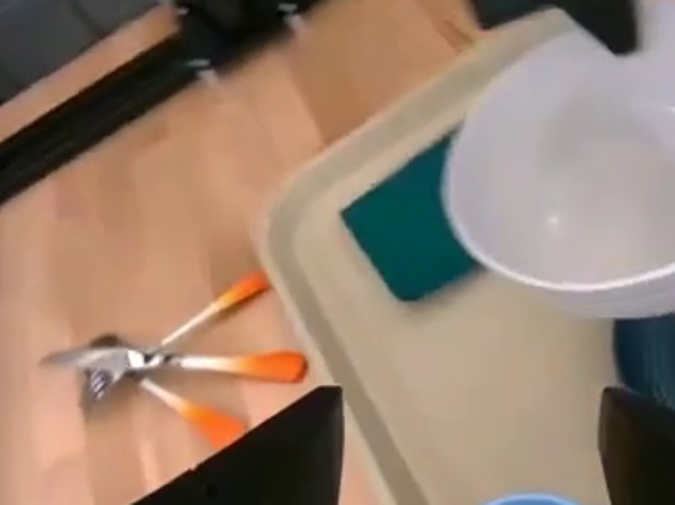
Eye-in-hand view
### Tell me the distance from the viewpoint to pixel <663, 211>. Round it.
It's roughly 29 centimeters from the lens.

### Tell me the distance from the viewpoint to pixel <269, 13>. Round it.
It's roughly 72 centimeters from the lens.

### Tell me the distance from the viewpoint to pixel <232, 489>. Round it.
It's roughly 7 centimeters from the lens.

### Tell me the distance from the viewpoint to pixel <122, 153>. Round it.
It's roughly 74 centimeters from the lens.

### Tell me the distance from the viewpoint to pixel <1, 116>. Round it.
It's roughly 87 centimeters from the lens.

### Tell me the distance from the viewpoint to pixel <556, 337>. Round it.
It's roughly 42 centimeters from the lens.

